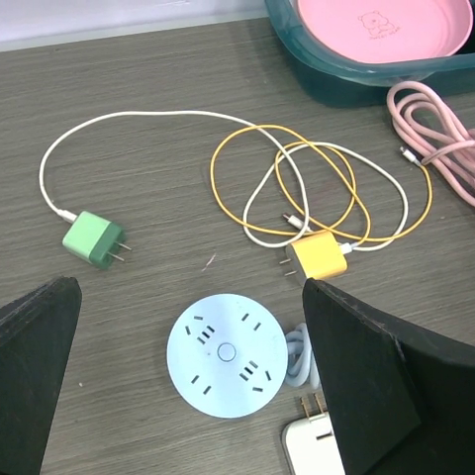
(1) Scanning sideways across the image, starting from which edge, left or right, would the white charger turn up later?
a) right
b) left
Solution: b
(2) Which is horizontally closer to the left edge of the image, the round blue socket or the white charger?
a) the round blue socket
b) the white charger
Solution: a
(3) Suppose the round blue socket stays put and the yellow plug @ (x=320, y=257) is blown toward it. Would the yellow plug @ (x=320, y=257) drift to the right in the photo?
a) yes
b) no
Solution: b
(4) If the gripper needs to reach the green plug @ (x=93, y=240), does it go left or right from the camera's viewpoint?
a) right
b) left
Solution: b
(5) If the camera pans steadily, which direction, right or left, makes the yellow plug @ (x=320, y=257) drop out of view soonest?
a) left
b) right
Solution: a
